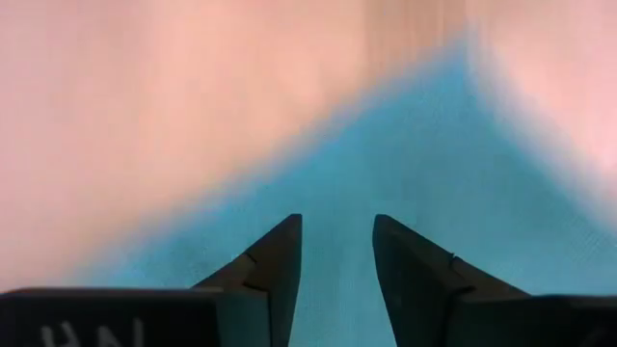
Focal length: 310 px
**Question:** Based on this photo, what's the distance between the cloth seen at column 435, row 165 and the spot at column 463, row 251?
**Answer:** 38 mm.

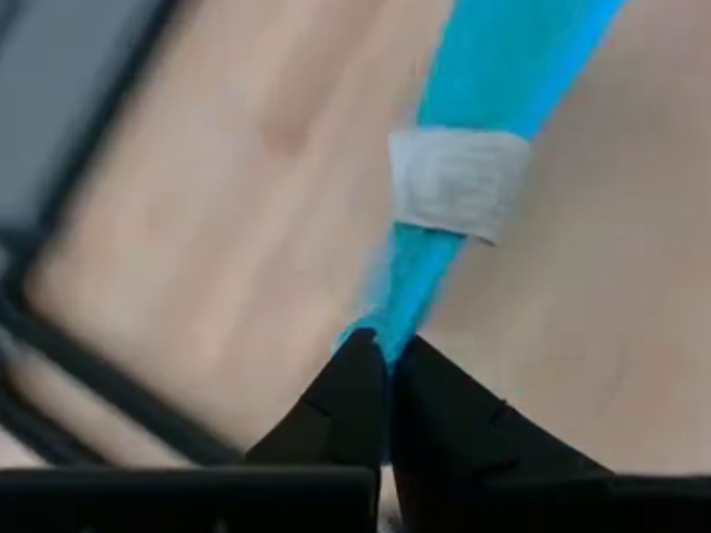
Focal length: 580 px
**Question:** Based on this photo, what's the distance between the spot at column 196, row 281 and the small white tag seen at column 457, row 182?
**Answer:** 320 mm.

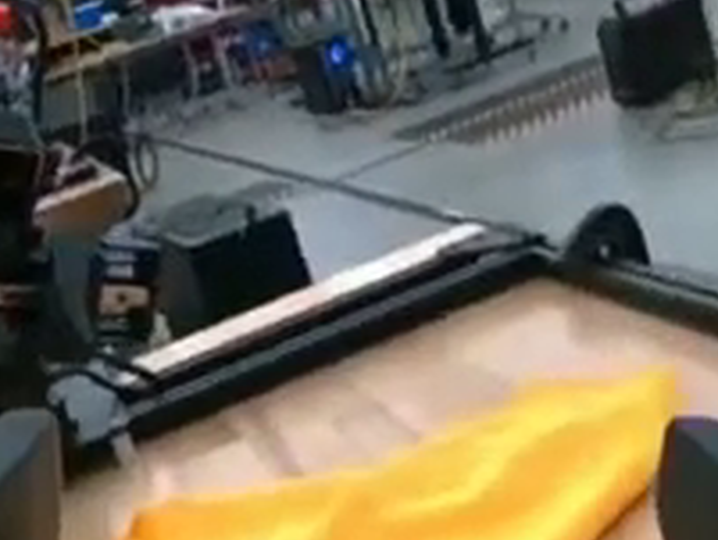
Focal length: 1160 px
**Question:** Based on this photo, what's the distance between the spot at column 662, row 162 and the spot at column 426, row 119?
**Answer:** 1390 mm.

